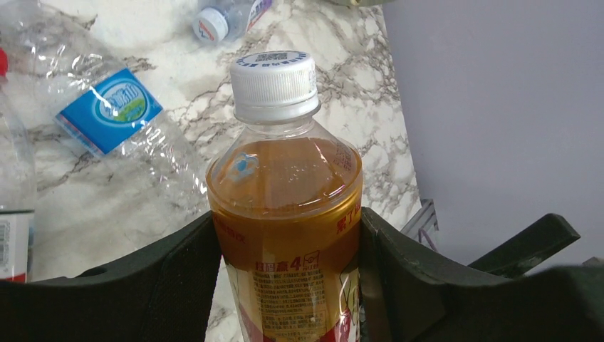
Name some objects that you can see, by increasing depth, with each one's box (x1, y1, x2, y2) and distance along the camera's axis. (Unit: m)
1. clear plastic bottle: [206, 51, 363, 342]; 0.109 m
2. clear plastic bottle: [0, 0, 207, 220]; 0.206 m

